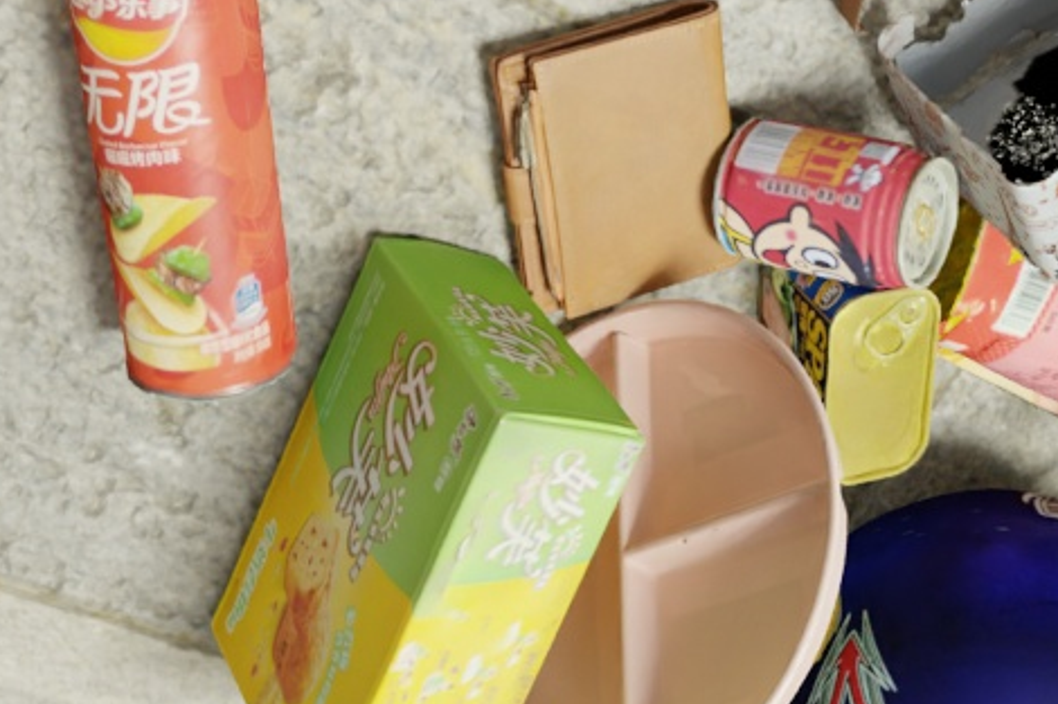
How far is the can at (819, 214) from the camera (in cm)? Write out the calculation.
Opposite edges: (714, 180), (956, 231)
True size ≈ 11.1 cm
Size in pixels = √((956 − 714)² + (231 − 180)²) = 247 px
Focal length ≈ 2070 px
Distance = focal length × true size / size in pixels = 2070 × 11.1 / 247 = 93.0 cm
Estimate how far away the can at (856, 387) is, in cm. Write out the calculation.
Opposite edges: (847, 285), (847, 486)
True size ≈ 9.5 cm
Size in pixels = 486 − 285 = 201 px
Distance = focal length × true size / size in pixels = 2070 × 9.5 / 201 = 97.8 cm
